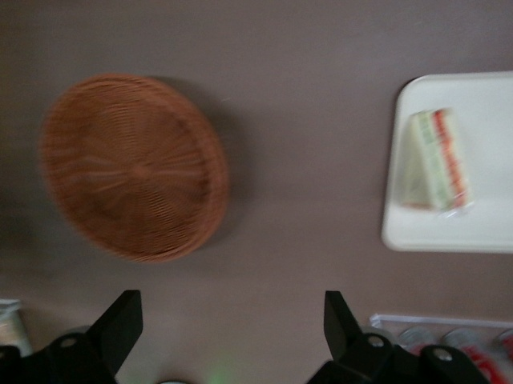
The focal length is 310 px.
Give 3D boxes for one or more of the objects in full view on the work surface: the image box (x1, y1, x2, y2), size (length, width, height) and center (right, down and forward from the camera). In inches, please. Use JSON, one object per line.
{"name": "brown wicker basket", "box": [41, 74, 228, 262], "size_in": [11.3, 11.0, 2.2], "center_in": [-7.2, -1.2, 19.2]}

